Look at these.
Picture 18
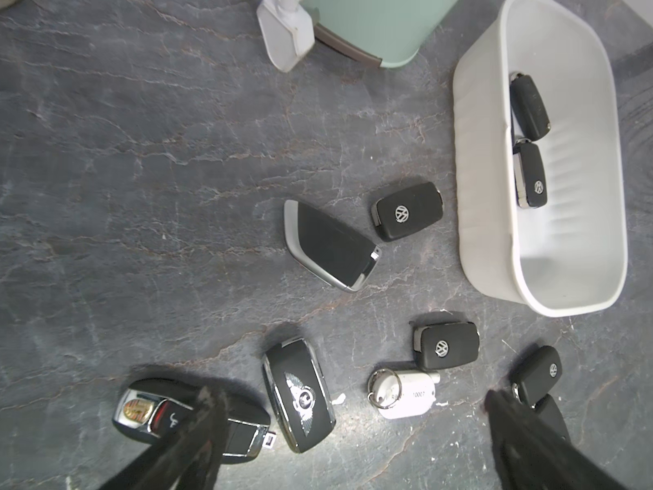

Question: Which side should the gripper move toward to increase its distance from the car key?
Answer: left

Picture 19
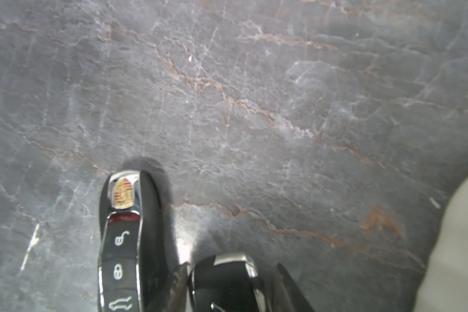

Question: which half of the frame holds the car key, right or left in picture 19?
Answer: left

